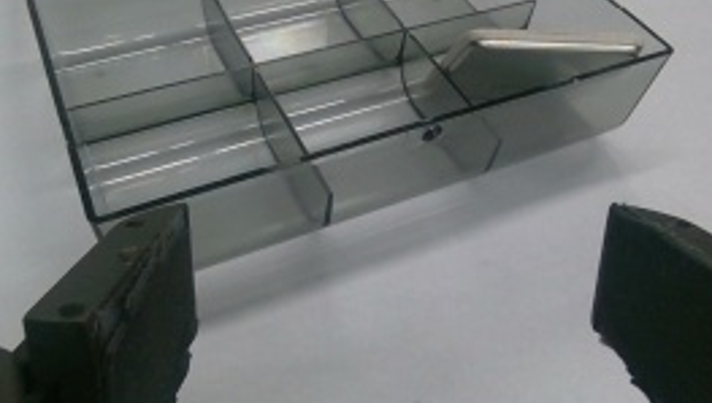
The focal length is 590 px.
[request] Which is more close to camera, the spot at 702,380 or the spot at 77,160?
A. the spot at 77,160 B. the spot at 702,380
[reply] B. the spot at 702,380
[request] what is distance of the spot at 697,150 to the camera
A. 44 cm B. 83 cm C. 23 cm D. 12 cm
[reply] C. 23 cm
[request] Let me know the depth of the spot at 196,82.
A. 75 cm B. 10 cm C. 38 cm D. 19 cm
[reply] D. 19 cm
[request] Give me the depth of the spot at 291,369.
A. 23 cm B. 16 cm
[reply] B. 16 cm
[request] What distance is the spot at 212,350 from the camera at?
A. 16 cm B. 8 cm
[reply] A. 16 cm
[request] What's the spatial distance between the spot at 212,350 and the spot at 196,82?
A. 2 cm B. 5 cm C. 3 cm D. 9 cm
[reply] D. 9 cm
